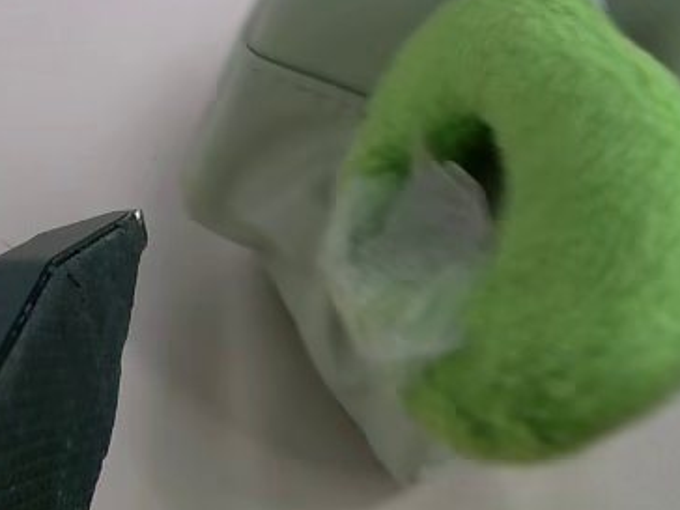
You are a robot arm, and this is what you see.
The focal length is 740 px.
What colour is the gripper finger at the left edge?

Dark grey or black

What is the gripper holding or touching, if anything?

Nothing that can be seen

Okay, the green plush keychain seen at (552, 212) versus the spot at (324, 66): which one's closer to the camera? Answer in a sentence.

Comparing the green plush keychain seen at (552, 212) with the spot at (324, 66), the nearer to the camera is the green plush keychain seen at (552, 212).

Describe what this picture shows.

A fuzzy green ring-like object lies against a pale grey-green item, possibly a bag or pouch, on a light surface, with a dark gripper finger at the left.

